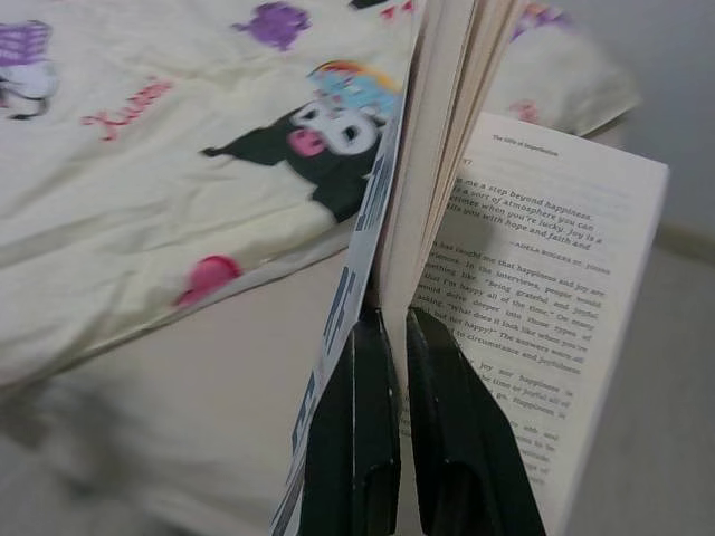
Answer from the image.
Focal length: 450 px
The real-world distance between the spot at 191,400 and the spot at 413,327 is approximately 37 cm.
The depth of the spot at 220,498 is 39 cm.
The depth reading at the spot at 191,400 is 41 cm.
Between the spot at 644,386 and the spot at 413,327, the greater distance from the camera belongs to the spot at 644,386.
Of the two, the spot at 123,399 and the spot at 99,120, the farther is the spot at 99,120.
